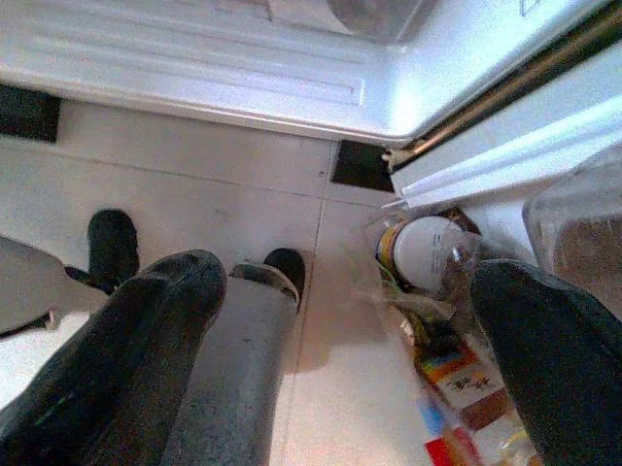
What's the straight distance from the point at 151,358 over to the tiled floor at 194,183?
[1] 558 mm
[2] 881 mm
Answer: [1]
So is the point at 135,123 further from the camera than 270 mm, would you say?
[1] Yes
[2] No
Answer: [1]
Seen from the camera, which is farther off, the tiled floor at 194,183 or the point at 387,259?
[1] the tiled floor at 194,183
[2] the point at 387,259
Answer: [1]
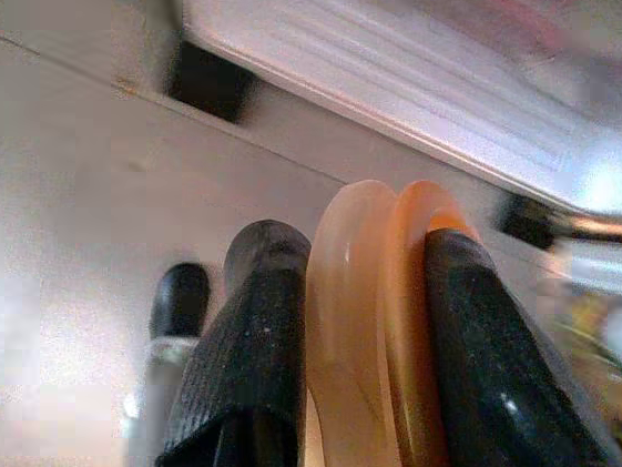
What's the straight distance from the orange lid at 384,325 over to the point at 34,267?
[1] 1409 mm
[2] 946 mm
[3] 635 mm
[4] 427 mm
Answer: [3]
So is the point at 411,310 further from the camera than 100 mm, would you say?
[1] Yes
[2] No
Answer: [2]
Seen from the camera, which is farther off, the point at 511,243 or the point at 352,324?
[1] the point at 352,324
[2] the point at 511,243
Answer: [2]
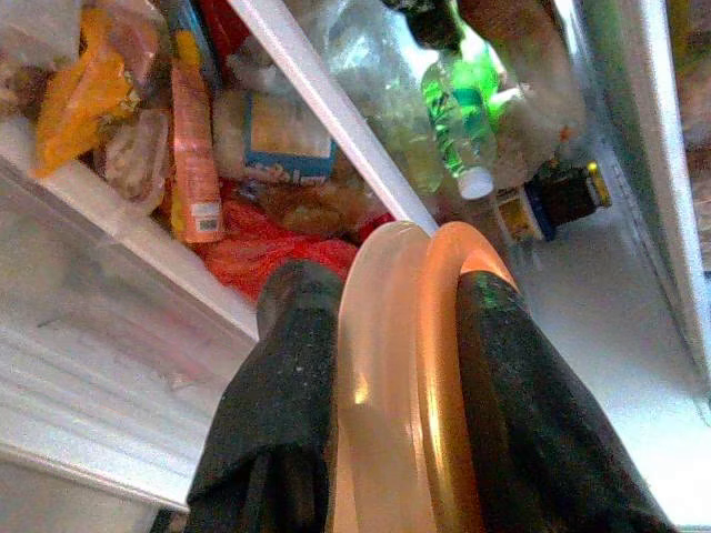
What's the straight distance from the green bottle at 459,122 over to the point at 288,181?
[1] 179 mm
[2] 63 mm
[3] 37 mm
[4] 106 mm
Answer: [1]
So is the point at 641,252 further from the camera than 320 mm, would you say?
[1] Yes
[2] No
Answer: [1]
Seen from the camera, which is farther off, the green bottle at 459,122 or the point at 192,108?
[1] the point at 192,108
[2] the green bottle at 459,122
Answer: [2]
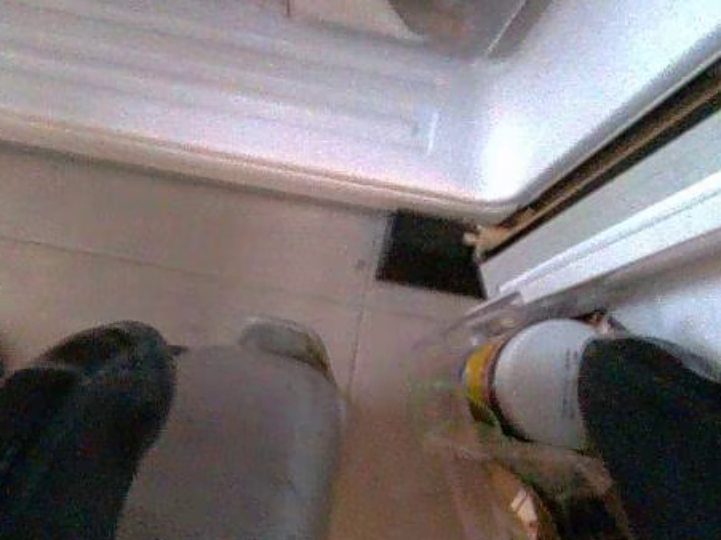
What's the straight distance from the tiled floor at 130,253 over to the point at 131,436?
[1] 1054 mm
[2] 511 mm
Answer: [2]
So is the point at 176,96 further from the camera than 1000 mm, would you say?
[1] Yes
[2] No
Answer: [2]
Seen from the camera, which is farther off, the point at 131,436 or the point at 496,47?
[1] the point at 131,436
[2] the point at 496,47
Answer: [2]
